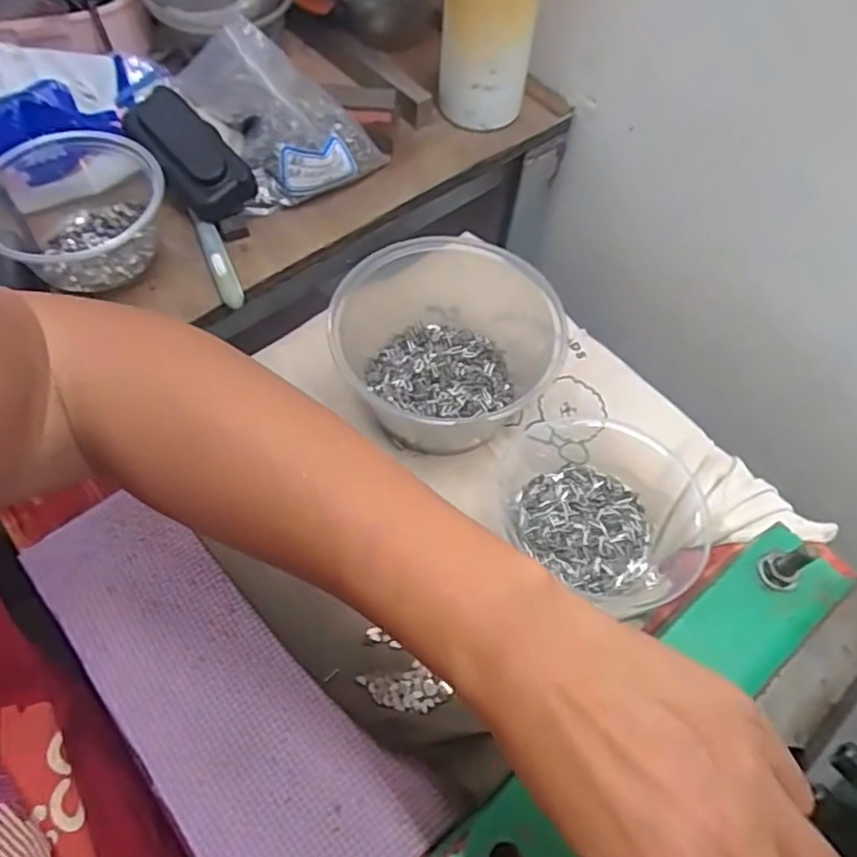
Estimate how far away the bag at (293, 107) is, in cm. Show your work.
Edges: (207, 41), (349, 184)
Real size ≈ 14.7 cm
Size in pixels = √((349 - 207)² + (184 - 41)²) = 202 px
Focal length ≈ 660 px
Distance from the camera = focal length × real size / size in pixels = 660 × 14.7 / 202 = 48.0 cm
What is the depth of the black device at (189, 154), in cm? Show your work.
Edges: (141, 101), (241, 212)
Real size ≈ 10.6 cm
Size in pixels = √((241 - 141)² + (212 - 101)²) = 149 px
Distance from the camera = focal length × real size / size in pixels = 660 × 10.6 / 149 = 47.0 cm
